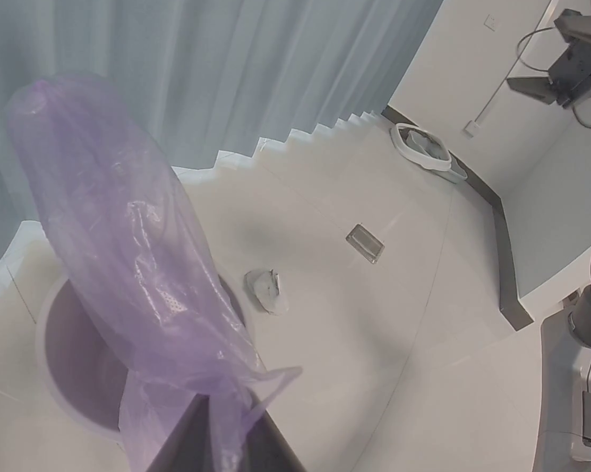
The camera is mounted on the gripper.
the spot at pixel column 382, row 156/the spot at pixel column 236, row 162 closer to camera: spot at pixel column 236, row 162
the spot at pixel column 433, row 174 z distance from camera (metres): 1.66
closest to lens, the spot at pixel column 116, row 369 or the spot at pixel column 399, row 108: spot at pixel column 116, row 369
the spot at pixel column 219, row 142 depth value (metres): 0.70
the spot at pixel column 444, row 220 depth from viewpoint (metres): 1.30
